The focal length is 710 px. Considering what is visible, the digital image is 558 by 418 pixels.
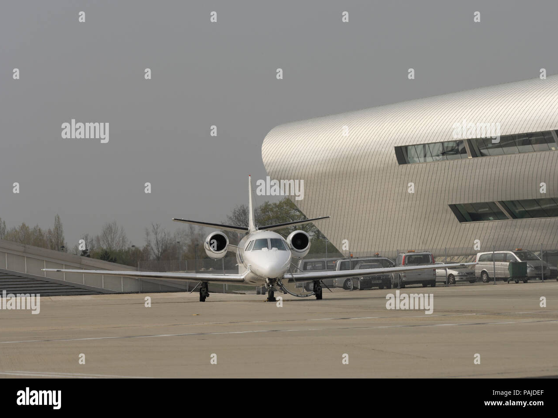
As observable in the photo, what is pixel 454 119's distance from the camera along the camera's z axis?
213ft

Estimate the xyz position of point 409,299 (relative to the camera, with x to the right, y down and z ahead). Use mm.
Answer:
(4584, 3169, 25009)

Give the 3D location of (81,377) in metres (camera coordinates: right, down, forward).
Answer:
(-1.94, 1.65, 6.99)

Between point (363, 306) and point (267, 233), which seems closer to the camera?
point (363, 306)

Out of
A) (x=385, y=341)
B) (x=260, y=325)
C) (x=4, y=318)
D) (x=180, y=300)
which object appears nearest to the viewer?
(x=385, y=341)

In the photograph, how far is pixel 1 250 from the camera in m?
49.0

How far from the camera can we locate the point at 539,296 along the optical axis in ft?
80.9

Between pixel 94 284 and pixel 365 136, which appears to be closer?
pixel 94 284

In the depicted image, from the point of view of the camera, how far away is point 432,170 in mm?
66415

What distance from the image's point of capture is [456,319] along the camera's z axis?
14.3 meters

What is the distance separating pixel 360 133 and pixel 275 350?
65169 mm

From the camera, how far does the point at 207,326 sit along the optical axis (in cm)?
1430

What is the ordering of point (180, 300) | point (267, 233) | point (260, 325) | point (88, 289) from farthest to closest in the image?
1. point (88, 289)
2. point (180, 300)
3. point (267, 233)
4. point (260, 325)

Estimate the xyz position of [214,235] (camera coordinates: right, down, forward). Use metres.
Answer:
(-2.51, 1.03, 27.94)

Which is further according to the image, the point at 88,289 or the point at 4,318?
the point at 88,289

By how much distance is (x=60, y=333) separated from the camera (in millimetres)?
13217

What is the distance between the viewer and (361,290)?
136 ft

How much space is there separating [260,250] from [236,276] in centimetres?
259

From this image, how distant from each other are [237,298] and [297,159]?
44410mm

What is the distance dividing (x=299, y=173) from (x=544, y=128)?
2732cm

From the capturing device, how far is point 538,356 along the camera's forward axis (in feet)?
26.4

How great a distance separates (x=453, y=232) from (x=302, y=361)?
6049cm

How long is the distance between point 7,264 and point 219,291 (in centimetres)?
1482
